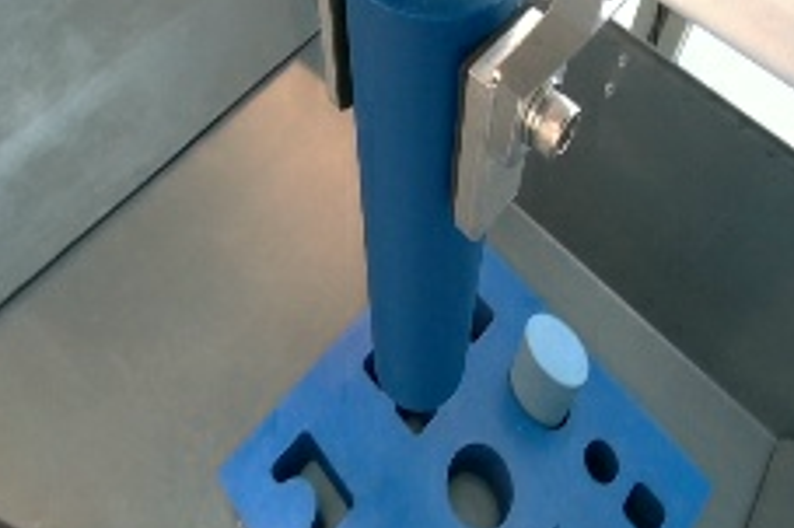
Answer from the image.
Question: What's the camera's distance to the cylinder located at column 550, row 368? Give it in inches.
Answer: 13.1 in

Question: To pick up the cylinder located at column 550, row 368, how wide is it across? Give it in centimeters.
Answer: 4.3 cm

